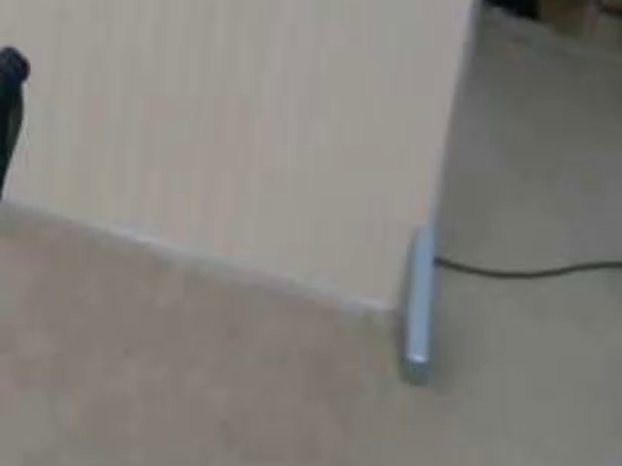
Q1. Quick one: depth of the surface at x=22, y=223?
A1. roughly 104.6 centimetres

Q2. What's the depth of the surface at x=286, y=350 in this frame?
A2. roughly 97.7 centimetres

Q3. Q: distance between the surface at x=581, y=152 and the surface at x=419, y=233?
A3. roughly 111.9 centimetres

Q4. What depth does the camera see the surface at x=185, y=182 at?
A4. roughly 106.4 centimetres

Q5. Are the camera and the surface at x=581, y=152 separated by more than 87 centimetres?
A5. yes

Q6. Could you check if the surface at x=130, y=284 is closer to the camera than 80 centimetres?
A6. no

